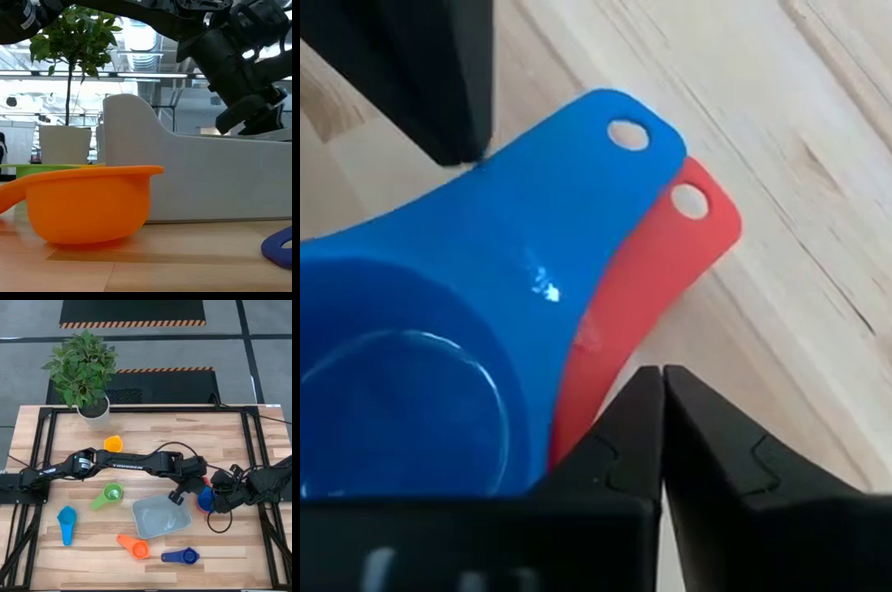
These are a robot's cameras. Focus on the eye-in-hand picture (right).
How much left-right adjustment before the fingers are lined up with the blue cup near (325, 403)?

left: 8.1cm

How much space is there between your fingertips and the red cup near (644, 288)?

2.2cm

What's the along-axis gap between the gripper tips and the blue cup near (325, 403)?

1.9cm

